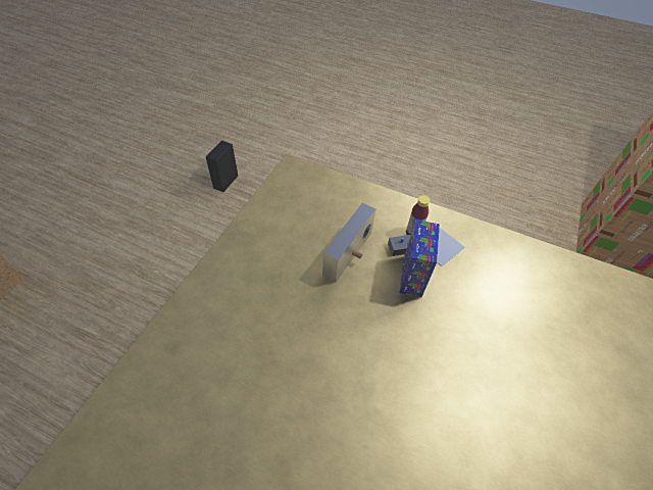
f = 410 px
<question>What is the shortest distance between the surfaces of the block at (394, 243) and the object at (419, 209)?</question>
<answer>1.3 cm</answer>
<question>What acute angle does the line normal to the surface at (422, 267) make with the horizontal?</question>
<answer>0°</answer>
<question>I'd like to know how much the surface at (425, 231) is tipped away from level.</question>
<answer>0°</answer>
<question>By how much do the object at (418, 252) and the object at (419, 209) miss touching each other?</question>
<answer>7.0 cm</answer>
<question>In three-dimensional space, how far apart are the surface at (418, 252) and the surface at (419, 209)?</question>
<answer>18.3 cm</answer>
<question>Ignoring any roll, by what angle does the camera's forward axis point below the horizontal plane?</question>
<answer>53°</answer>
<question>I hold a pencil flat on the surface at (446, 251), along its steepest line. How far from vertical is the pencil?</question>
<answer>90°</answer>
